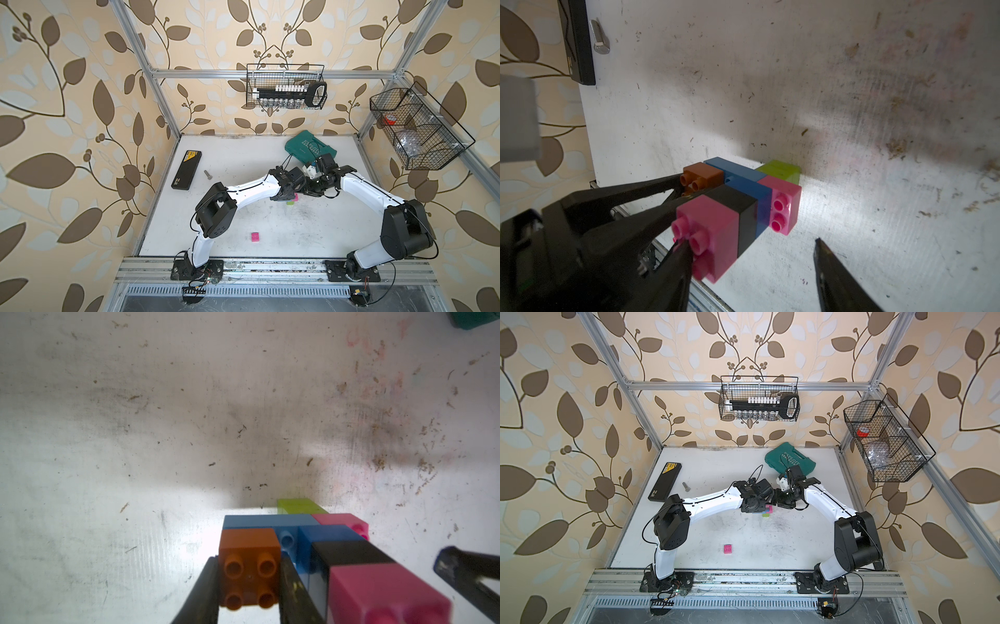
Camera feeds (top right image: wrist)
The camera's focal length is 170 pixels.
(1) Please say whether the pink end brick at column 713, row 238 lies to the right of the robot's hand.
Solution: no
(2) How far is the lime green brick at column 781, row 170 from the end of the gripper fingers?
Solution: approximately 8.7 cm
